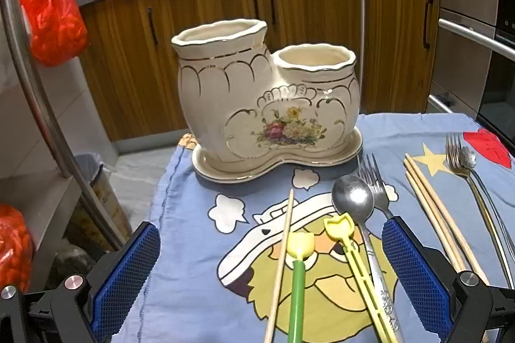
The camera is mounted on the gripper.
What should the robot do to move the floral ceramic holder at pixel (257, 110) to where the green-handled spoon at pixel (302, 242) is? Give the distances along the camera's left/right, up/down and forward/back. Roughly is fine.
Right by 1 in; down by 4 in; back by 0 in.

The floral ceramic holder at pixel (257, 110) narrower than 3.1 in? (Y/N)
N.

